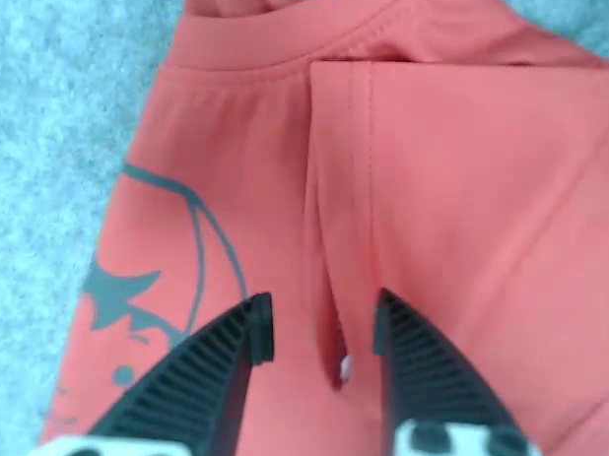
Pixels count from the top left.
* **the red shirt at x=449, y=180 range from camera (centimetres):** 14.9
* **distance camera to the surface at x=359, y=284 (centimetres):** 16.5
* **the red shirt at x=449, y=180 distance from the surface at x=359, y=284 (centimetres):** 4.8
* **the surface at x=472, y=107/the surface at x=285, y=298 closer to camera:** surface at x=472, y=107
